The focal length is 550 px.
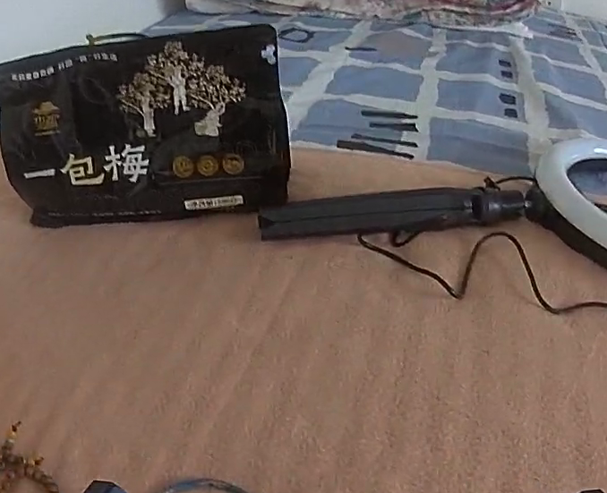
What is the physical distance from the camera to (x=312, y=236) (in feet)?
1.354

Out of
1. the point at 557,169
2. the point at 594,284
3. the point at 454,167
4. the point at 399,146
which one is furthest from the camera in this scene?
the point at 399,146

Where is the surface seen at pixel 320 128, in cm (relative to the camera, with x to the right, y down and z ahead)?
(1.8, -13.3, 60.8)

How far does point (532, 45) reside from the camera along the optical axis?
3.041ft

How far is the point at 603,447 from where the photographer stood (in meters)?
0.259

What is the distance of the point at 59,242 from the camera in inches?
16.96

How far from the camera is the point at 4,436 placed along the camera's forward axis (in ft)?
0.917

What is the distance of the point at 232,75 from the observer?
1.285ft

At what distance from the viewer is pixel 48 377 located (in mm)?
315

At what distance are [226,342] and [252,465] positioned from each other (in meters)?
0.090

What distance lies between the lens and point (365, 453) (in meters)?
0.268

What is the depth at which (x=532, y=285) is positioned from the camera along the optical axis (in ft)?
1.182

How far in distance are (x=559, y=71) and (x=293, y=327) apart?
727 mm

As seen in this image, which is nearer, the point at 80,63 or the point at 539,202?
the point at 80,63

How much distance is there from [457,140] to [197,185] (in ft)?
0.976

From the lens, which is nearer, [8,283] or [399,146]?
[8,283]

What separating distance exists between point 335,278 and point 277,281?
0.039 meters

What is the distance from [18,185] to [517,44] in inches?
33.62

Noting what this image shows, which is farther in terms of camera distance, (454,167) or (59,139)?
(454,167)

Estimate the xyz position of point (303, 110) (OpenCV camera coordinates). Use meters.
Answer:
(-0.001, -0.163, 0.648)

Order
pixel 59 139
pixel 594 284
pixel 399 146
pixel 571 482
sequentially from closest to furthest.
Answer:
pixel 571 482 < pixel 594 284 < pixel 59 139 < pixel 399 146

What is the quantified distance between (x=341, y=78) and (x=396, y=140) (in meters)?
0.204

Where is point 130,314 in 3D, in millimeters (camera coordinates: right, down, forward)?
(-117, 43, 359)
